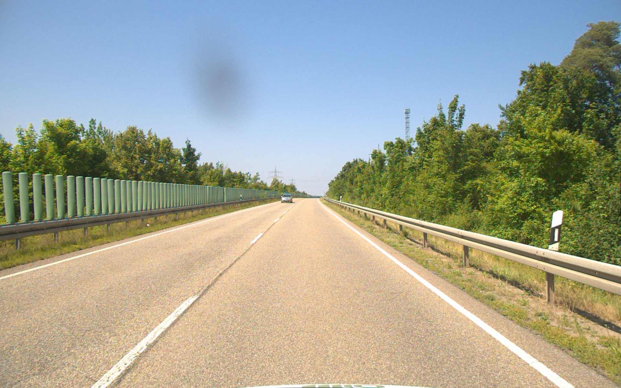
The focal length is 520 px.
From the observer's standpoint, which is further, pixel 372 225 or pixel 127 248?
pixel 372 225

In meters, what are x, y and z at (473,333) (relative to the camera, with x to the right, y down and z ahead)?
(1.75, 1.52, 5.82)

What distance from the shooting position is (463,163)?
2762cm

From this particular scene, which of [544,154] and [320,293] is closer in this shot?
[320,293]

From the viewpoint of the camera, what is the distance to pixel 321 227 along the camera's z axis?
77.3 ft

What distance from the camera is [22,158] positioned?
2536 cm

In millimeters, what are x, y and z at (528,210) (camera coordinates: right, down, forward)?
(6900, 601, 16896)

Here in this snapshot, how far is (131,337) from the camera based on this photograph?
555 centimetres

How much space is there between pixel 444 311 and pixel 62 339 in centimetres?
457

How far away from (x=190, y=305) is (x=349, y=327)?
2.32 meters

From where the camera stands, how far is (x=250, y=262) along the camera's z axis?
1152cm

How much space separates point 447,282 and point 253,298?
12.3 feet

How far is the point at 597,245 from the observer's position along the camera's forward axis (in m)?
12.0

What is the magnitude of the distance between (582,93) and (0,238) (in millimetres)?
51070

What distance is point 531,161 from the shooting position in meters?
17.4

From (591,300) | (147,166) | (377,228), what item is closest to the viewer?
(591,300)

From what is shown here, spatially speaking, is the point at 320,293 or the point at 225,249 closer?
the point at 320,293

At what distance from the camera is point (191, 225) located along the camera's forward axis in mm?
23897

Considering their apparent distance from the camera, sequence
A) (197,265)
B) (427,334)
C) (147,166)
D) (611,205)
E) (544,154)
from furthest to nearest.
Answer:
(147,166), (544,154), (611,205), (197,265), (427,334)

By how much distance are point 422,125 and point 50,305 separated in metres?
32.4

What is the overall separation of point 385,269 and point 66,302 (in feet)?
19.7

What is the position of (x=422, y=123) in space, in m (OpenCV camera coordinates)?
(7.57, -4.52, 36.88)

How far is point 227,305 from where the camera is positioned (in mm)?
7089
